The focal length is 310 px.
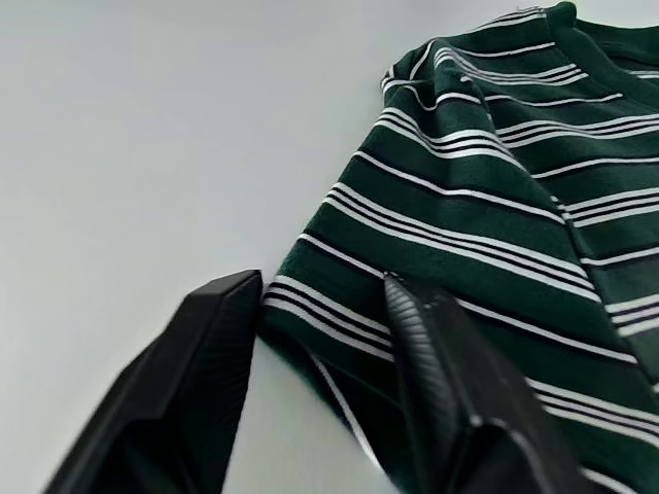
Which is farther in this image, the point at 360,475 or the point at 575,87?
the point at 575,87

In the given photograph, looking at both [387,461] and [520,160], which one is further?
[520,160]

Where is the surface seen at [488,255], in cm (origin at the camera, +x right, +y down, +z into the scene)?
(5.1, -0.3, 10.2)

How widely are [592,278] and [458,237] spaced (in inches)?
1.76

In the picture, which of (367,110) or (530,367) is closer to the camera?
(530,367)

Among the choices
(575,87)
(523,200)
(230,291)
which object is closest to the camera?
(230,291)

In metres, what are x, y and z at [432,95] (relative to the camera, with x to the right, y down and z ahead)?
(0.046, -0.077, 0.141)

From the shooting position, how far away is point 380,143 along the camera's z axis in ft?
0.40

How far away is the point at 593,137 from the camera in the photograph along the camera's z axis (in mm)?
132

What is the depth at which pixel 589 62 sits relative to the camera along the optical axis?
0.16 meters

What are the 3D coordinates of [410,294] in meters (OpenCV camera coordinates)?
(0.018, 0.007, 0.073)

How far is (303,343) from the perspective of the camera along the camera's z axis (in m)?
0.09

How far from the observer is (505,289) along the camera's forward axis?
9.7cm

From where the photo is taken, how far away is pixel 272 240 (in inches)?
4.35

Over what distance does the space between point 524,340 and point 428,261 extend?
0.04 m

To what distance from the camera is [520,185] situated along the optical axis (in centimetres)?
11.1

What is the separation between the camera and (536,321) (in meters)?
0.09

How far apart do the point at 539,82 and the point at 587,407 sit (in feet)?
0.49

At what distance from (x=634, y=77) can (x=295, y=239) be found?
0.626ft

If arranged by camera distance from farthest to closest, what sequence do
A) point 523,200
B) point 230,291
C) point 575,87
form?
point 575,87 > point 523,200 > point 230,291

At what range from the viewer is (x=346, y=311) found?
0.09 meters

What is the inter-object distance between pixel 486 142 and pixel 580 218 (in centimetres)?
4.4
